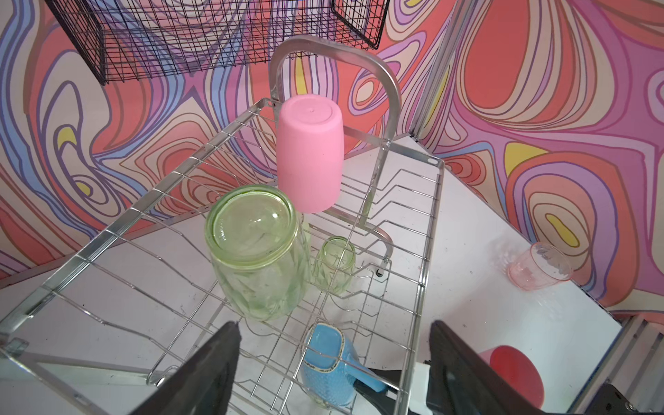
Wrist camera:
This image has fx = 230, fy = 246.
Which side would I find the pink tumbler at pixel (310, 130) on relative to my fingers, left or right?
It's left for the pink tumbler at pixel (310, 130).
How far is the blue mug from the end effector fingertips, in m?
It's 0.222m.
How far forward until the jaws are level with the pink tumbler at pixel (310, 130), in m?
Approximately 0.150m.
In the wrist-mounted camera's frame, is an up or a down shift needed to point at the pink tumbler at pixel (310, 130)?
Shift up.
